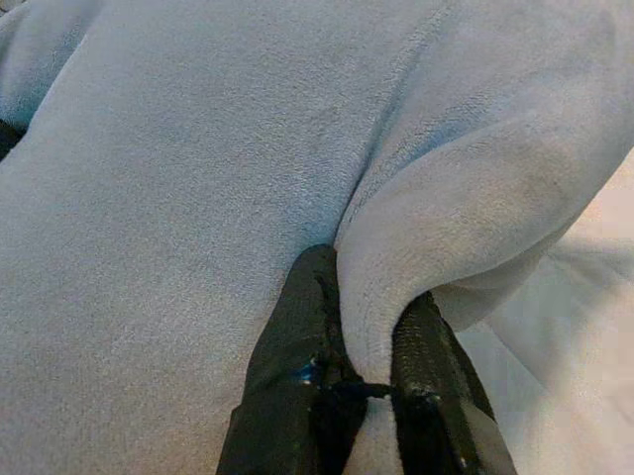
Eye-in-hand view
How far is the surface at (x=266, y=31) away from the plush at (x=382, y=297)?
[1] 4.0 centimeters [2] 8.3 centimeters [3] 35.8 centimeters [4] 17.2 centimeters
[2] 8.3 centimeters

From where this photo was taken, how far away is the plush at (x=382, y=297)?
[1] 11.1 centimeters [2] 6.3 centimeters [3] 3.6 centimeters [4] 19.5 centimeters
[2] 6.3 centimeters

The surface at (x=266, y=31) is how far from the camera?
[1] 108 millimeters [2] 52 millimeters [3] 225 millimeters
[1] 108 millimeters

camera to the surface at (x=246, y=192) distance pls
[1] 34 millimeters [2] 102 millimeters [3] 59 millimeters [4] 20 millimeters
[2] 102 millimeters

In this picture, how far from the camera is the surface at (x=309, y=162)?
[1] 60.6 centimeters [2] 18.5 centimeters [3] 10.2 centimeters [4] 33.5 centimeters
[3] 10.2 centimeters

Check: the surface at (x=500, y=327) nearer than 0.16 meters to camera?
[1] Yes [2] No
[2] No

